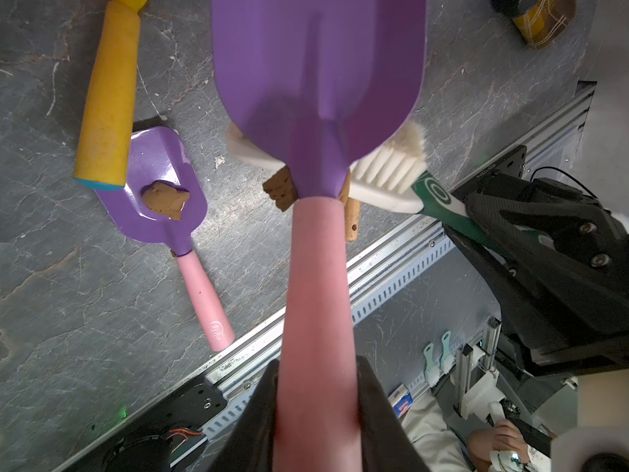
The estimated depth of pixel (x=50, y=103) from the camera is 170 mm.
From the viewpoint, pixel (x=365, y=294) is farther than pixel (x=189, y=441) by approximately 94 mm.
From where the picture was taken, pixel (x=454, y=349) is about 720 mm away.
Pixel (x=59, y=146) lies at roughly 181 mm from the camera.
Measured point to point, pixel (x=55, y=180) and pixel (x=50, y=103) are 49 mm apart.
